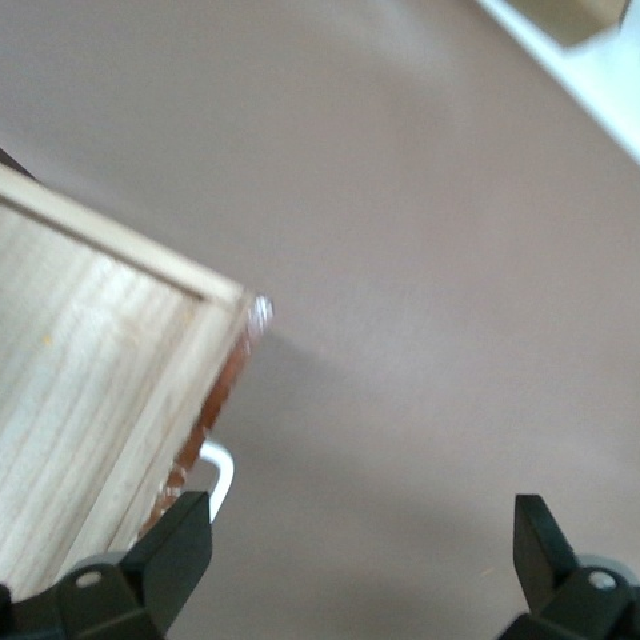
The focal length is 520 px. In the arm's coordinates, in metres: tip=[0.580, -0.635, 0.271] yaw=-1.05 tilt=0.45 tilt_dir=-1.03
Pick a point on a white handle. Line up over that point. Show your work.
White handle: at (214, 454)
Going straight down, the gripper lands at: (233, 381)
Gap right in the picture ≈ -0.018 m
Gap up in the picture ≈ -0.058 m
Picture right, in the arm's axes = (cos(yaw), sin(yaw)) = (cos(-1.05), sin(-1.05)) = (0.498, -0.867)
Picture up, in the arm's axes = (-sin(yaw), cos(yaw)) = (0.867, 0.498)
Move = gap right * picture right + gap up * picture up = -0.018 * (0.498, -0.867) + (-0.058) * (0.867, 0.498) = (-0.059, -0.013) m
Target = tip + move = (0.580, -0.635) + (-0.059, -0.013) = (0.521, -0.648) m
Length of the move = sqrt((-0.059)^2 + (-0.013)^2) = 0.060 m
Lined up before the move (within 0.02 m)? 0.060 >= 0.02, so no
